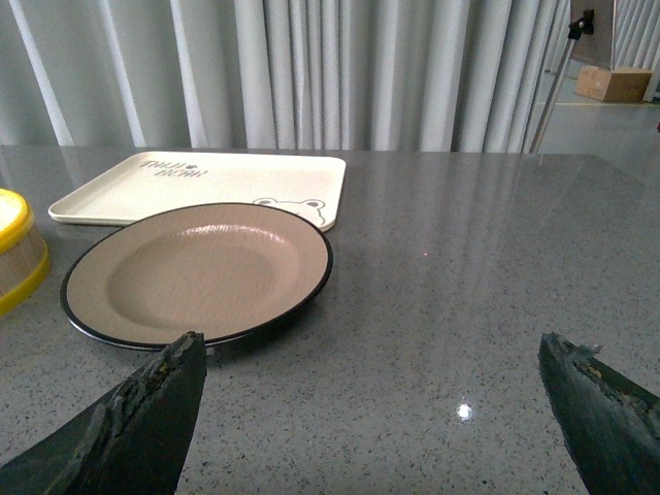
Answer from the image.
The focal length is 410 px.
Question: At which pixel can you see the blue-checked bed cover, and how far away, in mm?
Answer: not found

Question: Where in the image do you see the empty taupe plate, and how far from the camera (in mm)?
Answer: x=197, y=270, 390 mm

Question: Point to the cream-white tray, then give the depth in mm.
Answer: x=197, y=187, 621 mm

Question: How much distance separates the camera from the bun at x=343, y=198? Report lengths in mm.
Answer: not in this picture

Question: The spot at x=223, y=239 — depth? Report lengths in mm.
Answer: 426 mm

